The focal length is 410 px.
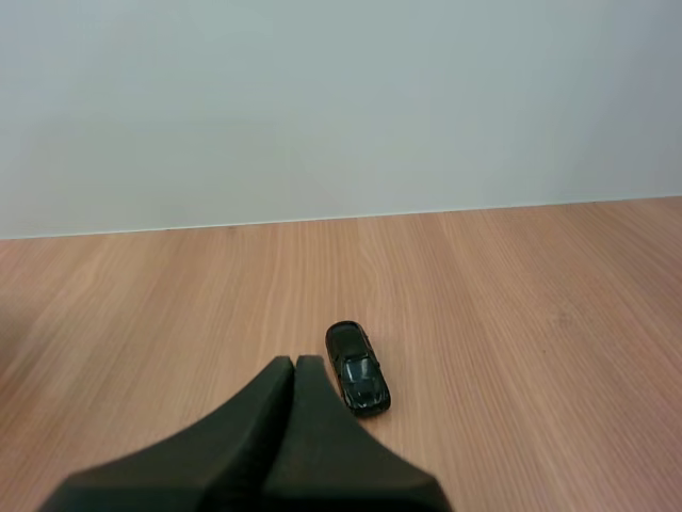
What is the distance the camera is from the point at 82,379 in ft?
0.92

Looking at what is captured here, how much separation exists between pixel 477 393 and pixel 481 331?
2.14 inches

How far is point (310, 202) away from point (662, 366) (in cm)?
31.8

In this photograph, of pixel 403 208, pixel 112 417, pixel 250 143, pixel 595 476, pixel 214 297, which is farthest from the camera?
pixel 403 208

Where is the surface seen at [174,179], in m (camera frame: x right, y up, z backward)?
(-0.168, 0.080, -0.408)

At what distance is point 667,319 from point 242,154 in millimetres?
375

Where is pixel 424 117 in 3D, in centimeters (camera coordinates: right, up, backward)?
(7.4, 13.1, -37.9)

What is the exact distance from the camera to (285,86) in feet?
1.18

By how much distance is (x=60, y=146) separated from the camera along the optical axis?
38.4 centimetres

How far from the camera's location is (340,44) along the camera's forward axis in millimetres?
339

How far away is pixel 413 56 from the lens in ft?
1.14

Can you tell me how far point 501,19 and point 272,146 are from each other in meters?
0.22

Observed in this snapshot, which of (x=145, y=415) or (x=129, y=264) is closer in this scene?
(x=145, y=415)

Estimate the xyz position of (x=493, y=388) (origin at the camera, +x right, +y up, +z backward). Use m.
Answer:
(0.094, -0.080, -0.257)

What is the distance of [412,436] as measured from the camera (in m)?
0.23

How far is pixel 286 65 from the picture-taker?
348 mm

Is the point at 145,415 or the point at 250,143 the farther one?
the point at 250,143

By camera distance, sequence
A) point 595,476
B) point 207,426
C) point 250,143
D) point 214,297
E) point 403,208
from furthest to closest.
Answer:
1. point 403,208
2. point 250,143
3. point 214,297
4. point 595,476
5. point 207,426

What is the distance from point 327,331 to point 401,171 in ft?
0.65

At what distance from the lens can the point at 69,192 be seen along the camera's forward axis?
41.2 centimetres

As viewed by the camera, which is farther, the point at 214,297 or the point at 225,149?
the point at 225,149

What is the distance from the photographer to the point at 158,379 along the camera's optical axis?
27.8 cm

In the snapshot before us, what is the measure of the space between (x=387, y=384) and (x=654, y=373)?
0.557 ft
